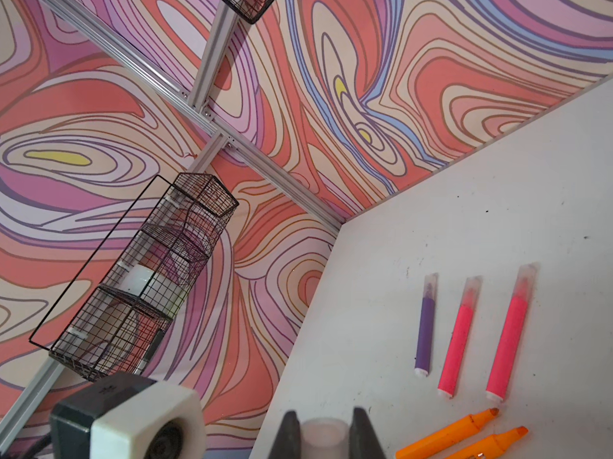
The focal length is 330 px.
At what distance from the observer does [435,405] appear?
0.345m

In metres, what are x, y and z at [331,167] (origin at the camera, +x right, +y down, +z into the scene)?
(0.062, -0.138, 0.798)

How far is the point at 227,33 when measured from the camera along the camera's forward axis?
2.001 ft

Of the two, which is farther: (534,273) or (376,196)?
(376,196)

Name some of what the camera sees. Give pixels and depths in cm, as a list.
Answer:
- capped purple marker pen (426, 335): 40.1 cm

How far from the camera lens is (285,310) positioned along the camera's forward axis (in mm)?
801

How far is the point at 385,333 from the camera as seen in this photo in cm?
48.3

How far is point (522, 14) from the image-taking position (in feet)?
1.397

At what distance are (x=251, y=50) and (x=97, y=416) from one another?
66.7cm

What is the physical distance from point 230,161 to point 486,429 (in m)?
0.733

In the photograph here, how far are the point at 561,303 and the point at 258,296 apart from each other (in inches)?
23.75

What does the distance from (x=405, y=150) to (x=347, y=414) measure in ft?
1.535

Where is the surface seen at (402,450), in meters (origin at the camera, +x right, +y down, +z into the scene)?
(0.101, 0.218, 0.336)

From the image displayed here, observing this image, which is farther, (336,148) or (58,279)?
(336,148)

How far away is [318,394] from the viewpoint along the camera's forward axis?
1.773 feet

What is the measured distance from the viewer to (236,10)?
1.255ft

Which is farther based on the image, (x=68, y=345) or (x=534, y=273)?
(x=68, y=345)

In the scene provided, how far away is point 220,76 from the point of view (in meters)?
0.739
